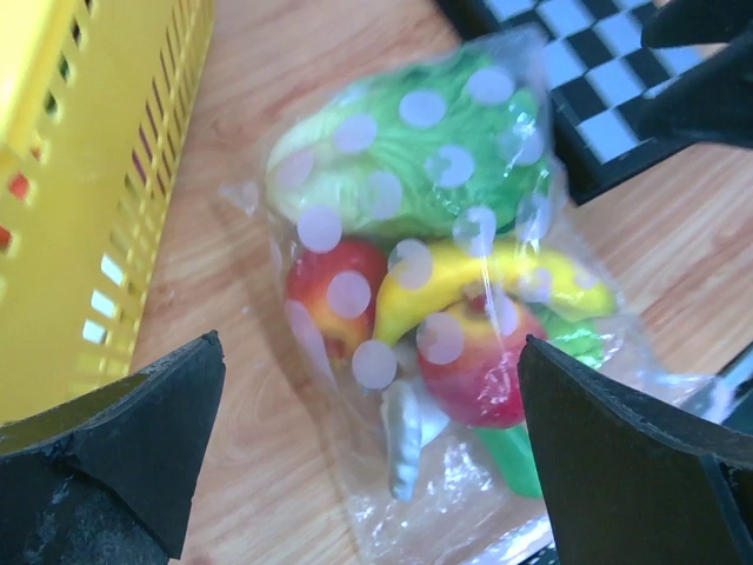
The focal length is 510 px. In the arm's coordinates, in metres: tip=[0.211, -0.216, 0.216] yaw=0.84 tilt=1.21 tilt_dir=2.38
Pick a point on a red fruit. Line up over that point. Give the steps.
Red fruit: pixel (334, 277)
Where the gripper would land: (341, 408)
Offset right in the image ≈ -0.010 m
Offset up in the image ≈ 0.061 m
Image right, in the arm's axes = (cos(yaw), sin(yaw)) = (cos(0.84), sin(0.84)) = (0.667, 0.745)
Image up, in the arm's axes = (-sin(yaw), cos(yaw)) = (-0.745, 0.667)
Move = offset right · image right + offset up · image up = -0.010 · (0.667, 0.745) + 0.061 · (-0.745, 0.667) = (-0.052, 0.033) m
Goal = tip + move = (0.211, -0.216) + (-0.052, 0.033) = (0.159, -0.183) m
Length of the move = √((-0.052)² + 0.033²) = 0.062 m
Lined up before moving (within 0.02 m)? 0.062 ≥ 0.02, so no
